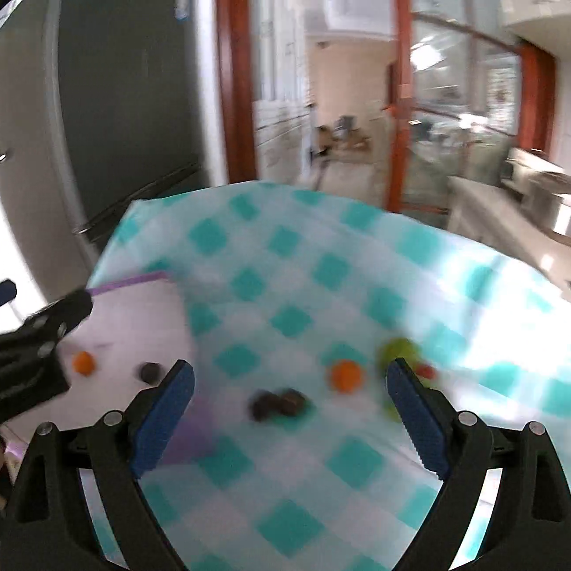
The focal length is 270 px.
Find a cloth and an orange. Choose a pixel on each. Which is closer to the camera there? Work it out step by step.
Cloth: at (293, 282), depth ≈ 54.6 cm
Orange: at (346, 373), depth ≈ 38.3 cm
Depths: 38.3 < 54.6
Answer: orange
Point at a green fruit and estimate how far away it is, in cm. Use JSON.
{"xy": [398, 348], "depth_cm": 39.2}
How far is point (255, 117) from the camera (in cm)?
112.7
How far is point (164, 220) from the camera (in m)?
0.47
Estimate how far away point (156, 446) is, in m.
0.07
